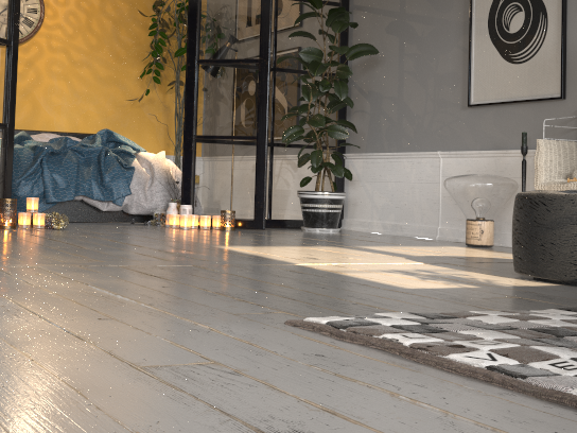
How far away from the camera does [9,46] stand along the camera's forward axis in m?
6.05

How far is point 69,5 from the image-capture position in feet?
29.5

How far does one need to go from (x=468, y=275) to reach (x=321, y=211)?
305 centimetres

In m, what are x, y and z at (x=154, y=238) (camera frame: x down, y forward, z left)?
(0.12, 5.42, 0.78)

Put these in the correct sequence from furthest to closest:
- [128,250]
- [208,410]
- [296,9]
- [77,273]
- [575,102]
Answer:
[296,9] > [575,102] > [128,250] > [77,273] > [208,410]

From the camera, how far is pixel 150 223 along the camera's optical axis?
6.88 meters

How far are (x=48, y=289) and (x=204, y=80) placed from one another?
4.16 metres

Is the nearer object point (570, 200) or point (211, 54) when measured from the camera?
point (570, 200)

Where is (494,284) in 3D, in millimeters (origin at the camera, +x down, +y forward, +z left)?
(241, 3469, -737)

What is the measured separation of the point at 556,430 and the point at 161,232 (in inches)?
187

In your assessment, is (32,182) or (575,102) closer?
(575,102)

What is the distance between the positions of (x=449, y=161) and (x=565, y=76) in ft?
3.70

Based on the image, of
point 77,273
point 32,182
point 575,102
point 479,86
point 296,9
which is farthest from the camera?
point 296,9

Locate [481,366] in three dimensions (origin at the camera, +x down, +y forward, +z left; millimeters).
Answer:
(267, 1753, -345)

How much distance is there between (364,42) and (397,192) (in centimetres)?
125

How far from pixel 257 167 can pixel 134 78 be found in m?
3.19

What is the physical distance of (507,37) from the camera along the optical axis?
19.4ft

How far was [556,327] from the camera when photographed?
7.35ft

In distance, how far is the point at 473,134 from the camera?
6.22 metres

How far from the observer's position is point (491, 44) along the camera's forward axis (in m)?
6.03

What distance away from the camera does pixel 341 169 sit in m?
6.82

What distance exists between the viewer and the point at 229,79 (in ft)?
22.0

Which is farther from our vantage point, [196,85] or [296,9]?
[296,9]
